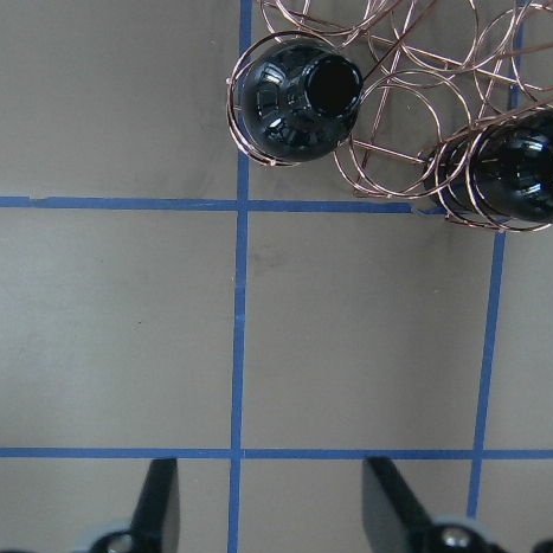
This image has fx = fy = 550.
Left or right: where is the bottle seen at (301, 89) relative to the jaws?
From what I can see, right.
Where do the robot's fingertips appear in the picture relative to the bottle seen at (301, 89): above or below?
In the picture, the robot's fingertips are below the bottle seen at (301, 89).
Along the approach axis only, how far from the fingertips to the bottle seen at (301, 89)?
Roughly 9.6 centimetres ahead of the tips.
